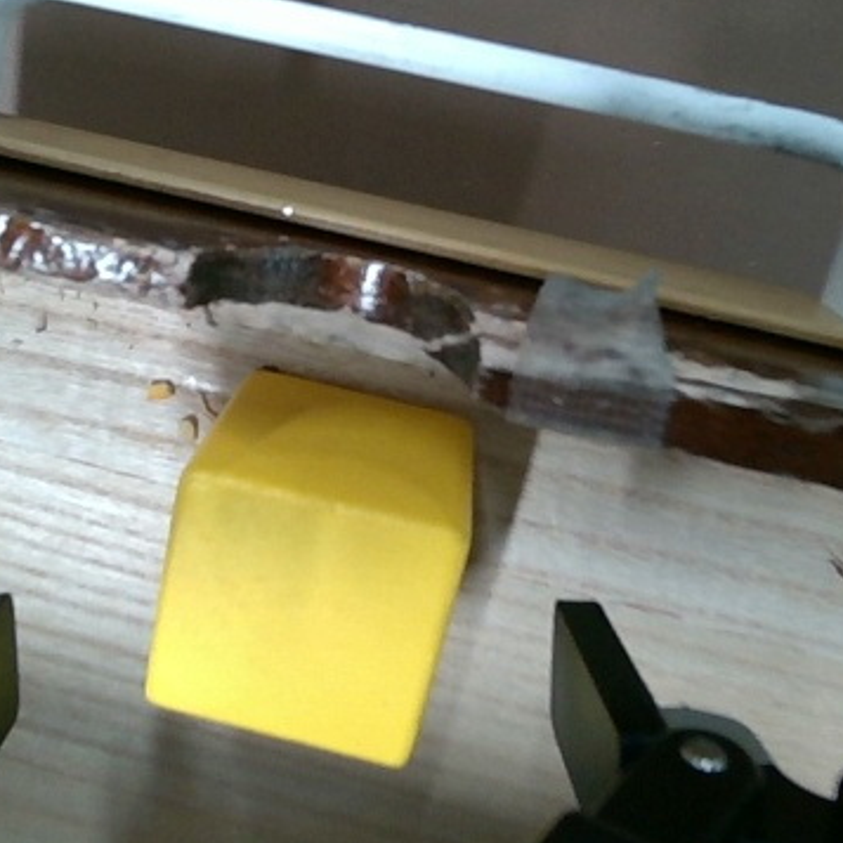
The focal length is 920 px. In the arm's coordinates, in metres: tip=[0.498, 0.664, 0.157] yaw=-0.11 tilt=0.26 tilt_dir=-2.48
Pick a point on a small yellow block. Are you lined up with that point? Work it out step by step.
Small yellow block: pixel (324, 511)
Where the gripper would land: (292, 621)
Error right in the picture ≈ 0.007 m
Error up in the picture ≈ 0.026 m
Picture right, in the arm's axes = (cos(yaw), sin(yaw)) = (cos(-0.11), sin(-0.11)) = (0.994, -0.110)
Picture up, in the arm's axes = (-sin(yaw), cos(yaw)) = (0.110, 0.994)
Move = error right × picture right + error up × picture up = 0.007 × (0.994, -0.110) + 0.026 × (0.110, 0.994) = (0.010, 0.025) m
New position = tip + move = (0.498, 0.664) + (0.010, 0.025) = (0.508, 0.689) m
Length of the move = √(0.010² + 0.025²) = 0.027 m
Lined up (within 0.02 m)? 0.027 ≥ 0.02, so no
